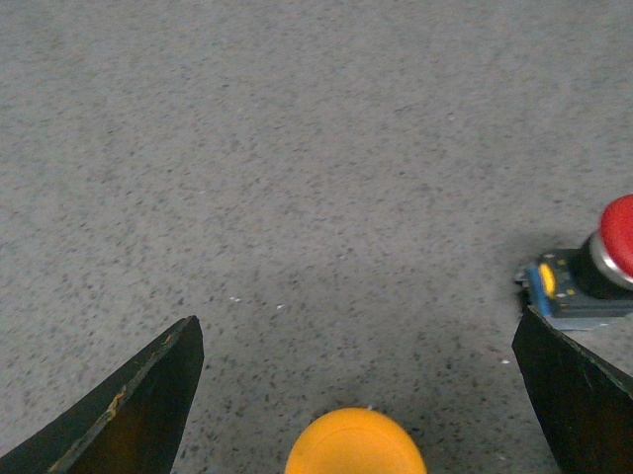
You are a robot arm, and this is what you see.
For the red button at (598, 281) versus pixel (556, 211), closer to the camera is the red button at (598, 281).
Between pixel (272, 250) and pixel (625, 230), the object deeper in the scene is pixel (272, 250).
The z-distance from the camera to pixel (116, 252) is 21.6 centimeters.
Looking through the camera, pixel (463, 270) is about 20.9 centimeters away.
